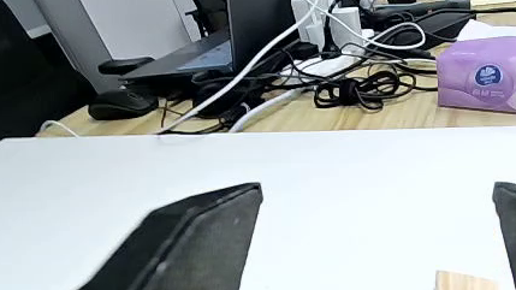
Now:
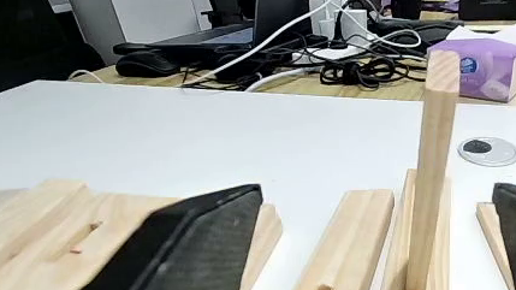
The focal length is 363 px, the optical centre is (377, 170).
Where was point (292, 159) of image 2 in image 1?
[289, 244]
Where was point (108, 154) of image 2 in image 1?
[73, 255]
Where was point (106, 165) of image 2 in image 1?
[70, 274]
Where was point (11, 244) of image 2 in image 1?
out of view
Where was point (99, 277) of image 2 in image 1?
on the gripper
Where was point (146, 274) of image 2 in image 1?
on the gripper
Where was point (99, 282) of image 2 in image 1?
on the gripper
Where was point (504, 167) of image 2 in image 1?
out of view
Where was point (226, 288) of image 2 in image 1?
on the gripper
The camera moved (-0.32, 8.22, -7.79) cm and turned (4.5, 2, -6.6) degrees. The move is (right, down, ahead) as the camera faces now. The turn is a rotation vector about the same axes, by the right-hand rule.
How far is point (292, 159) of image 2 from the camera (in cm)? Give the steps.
Same point in image 1: (289, 244)
Lens distortion: small
Corrected for the turn = (289, 244) rotated by (-4.5, -2, 6.6) degrees = (264, 263)
Parallax in y = 263 - 159 = 104 px
Pixels from centre = 263 - 170 = 93 px
Depth = (focal length × move down - pixels from centre × move ahead) / parallax = (363 × 8.22 - 93 × (-7.79)) / 104 = (2983.86 - (-724.47)) / 104 = 3708.33 / 104 = 35.7 cm
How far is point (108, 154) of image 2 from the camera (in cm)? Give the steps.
Same point in image 1: (73, 255)
Lens distortion: small
Corrected for the turn = (73, 255) rotated by (-4.5, -2, 6.6) degrees = (35, 250)
Parallax in y = 250 - 154 = 96 px
Pixels from centre = 250 - 170 = 80 px
Depth = (focal length × move down - pixels from centre × move ahead) / parallax = (363 × 8.22 - 80 × (-7.79)) / 96 = (2983.86 - (-623.2)) / 96 = 3607.06 / 96 = 37.6 cm
